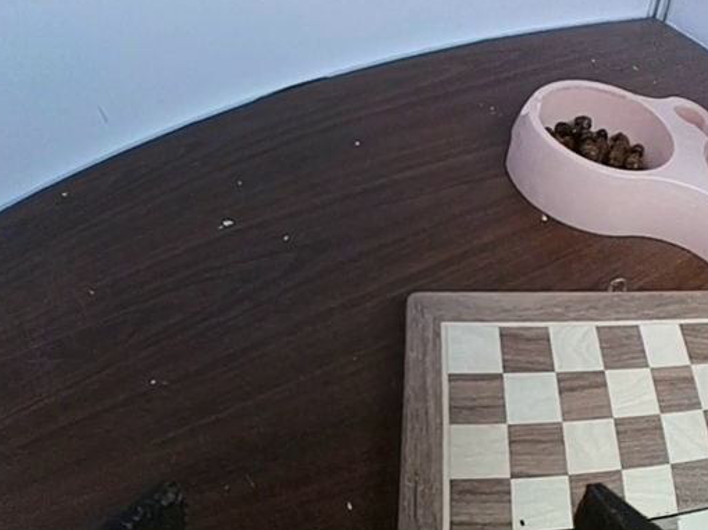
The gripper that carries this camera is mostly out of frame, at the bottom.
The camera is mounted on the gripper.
[request] which direction should the robot hand go, and how much, to face the pink double bowl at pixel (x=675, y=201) straight on
Give it in centimetres. No need to be exact. Return JSON. Positive means left and up.
[reply] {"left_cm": -22, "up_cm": 1}
[request] Looking at this frame, should the TCP go left to align with the board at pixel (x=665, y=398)? Return JSON.
[reply] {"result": false}
[request] the depth at the pink double bowl in centimetres? No need to be exact. Return JSON.
[reply] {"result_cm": 30}
[request] How far is the board in front of your fingers, counting only the gripper's forward direction in centimetres? No need to be exact. Return JSON.
[reply] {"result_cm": 12}
